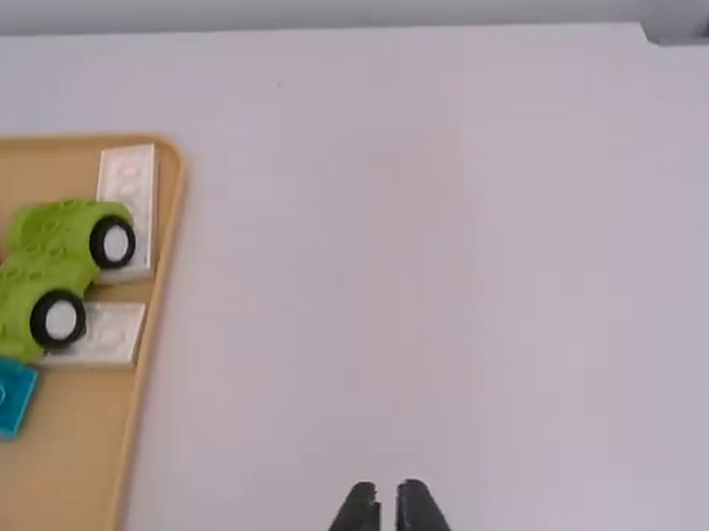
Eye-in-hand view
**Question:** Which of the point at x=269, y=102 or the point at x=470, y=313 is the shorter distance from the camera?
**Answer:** the point at x=470, y=313

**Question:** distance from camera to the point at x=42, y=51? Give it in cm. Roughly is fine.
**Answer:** 45 centimeters

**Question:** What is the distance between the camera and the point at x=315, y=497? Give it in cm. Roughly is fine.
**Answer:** 25 centimeters

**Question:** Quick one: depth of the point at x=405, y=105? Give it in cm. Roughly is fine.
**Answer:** 40 centimeters

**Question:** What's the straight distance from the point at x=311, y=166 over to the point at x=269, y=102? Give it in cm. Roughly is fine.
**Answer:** 7 centimeters

